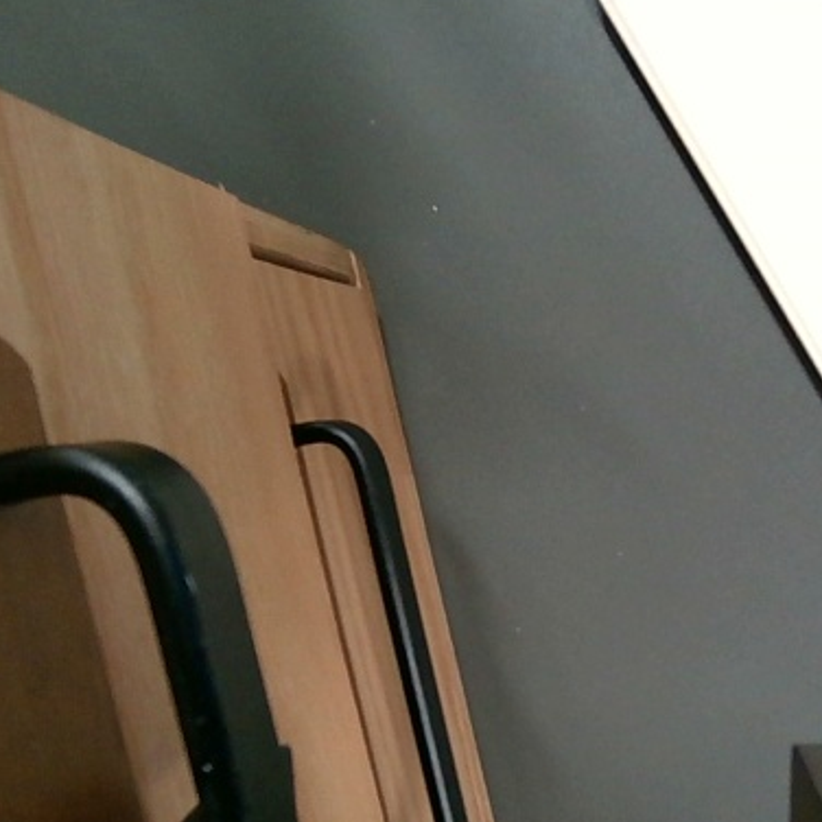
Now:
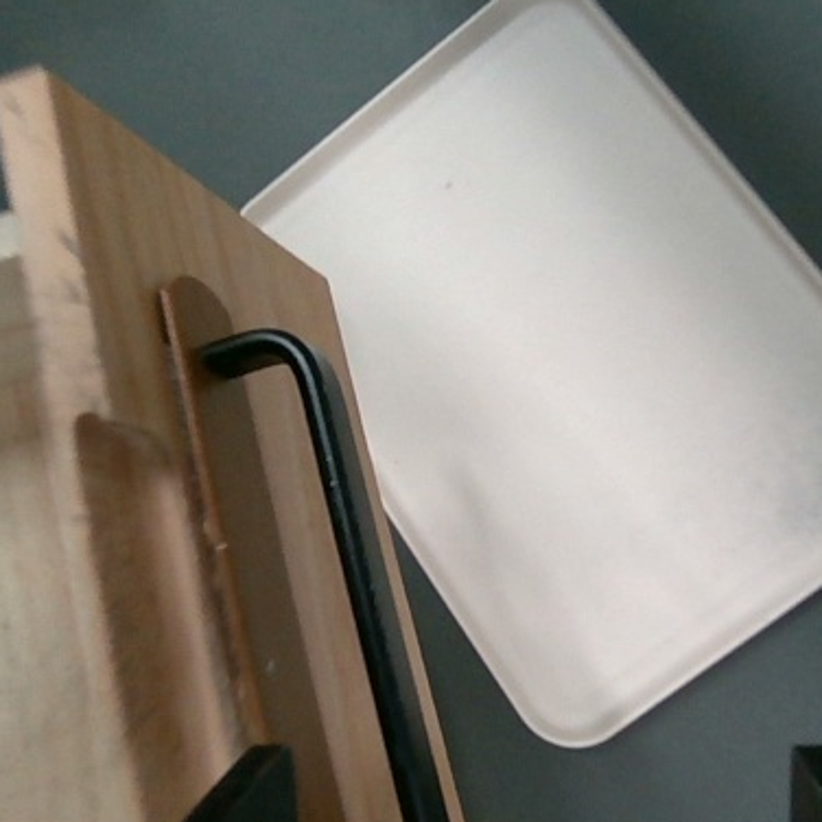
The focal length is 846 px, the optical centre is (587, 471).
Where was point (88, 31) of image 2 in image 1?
out of view
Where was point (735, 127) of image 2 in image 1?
out of view
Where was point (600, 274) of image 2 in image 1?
out of view
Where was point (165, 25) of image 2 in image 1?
out of view
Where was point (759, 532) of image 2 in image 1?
out of view
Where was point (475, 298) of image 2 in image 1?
out of view
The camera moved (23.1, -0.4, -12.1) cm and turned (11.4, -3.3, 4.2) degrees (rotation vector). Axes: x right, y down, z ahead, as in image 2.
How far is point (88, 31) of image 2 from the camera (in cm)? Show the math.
Match in image 1: out of view, so can't triangulate
Depth by eye ≈ 54.8 cm
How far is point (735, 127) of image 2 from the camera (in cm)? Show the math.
Match in image 1: out of view, so can't triangulate
Depth by eye ≈ 46.3 cm
